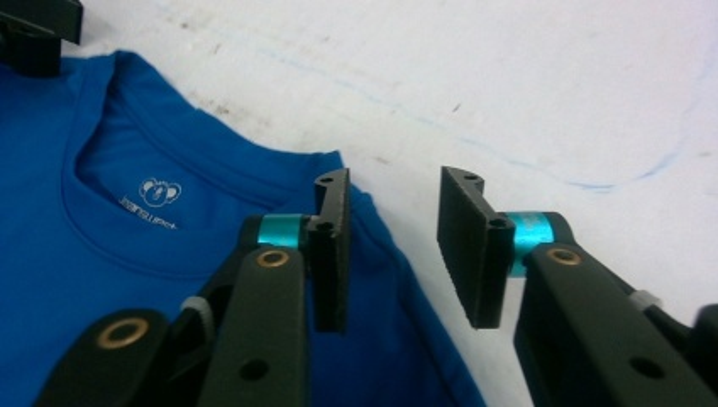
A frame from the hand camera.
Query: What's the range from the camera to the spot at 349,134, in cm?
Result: 14.8 centimetres
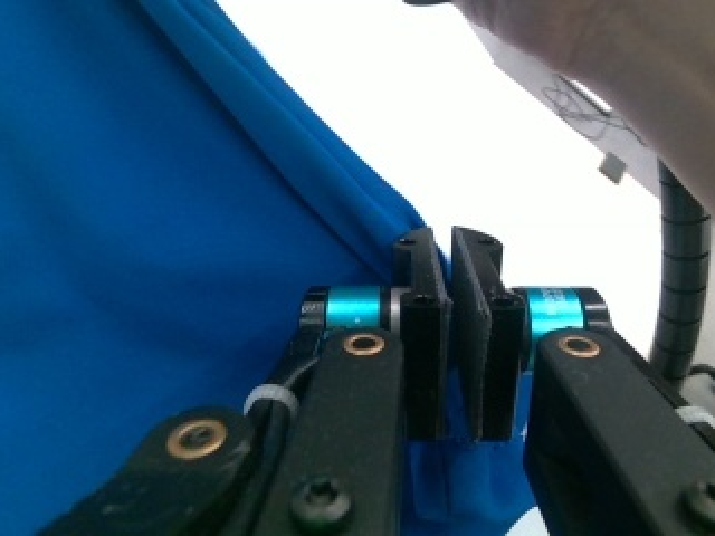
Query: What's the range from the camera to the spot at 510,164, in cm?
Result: 29.0 centimetres
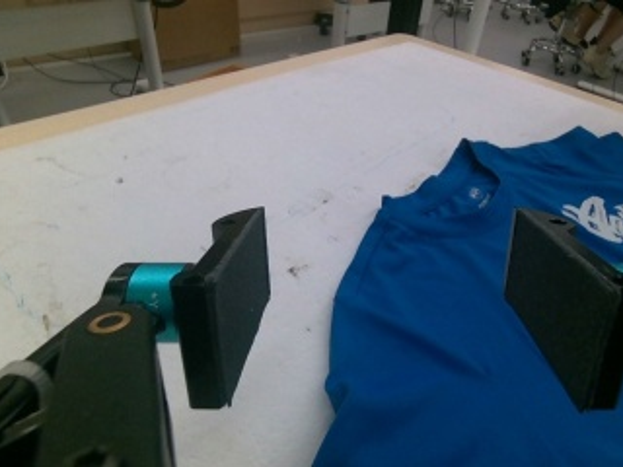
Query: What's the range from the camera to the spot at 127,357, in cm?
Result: 6.4 centimetres
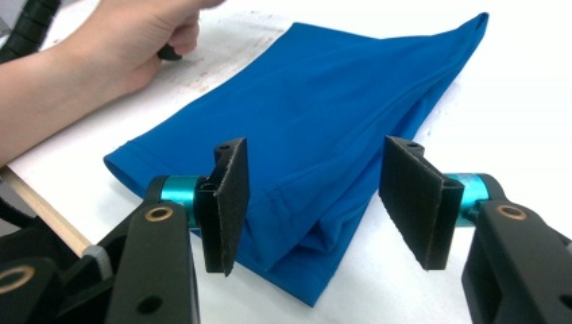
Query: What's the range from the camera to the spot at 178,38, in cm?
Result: 25.9 centimetres
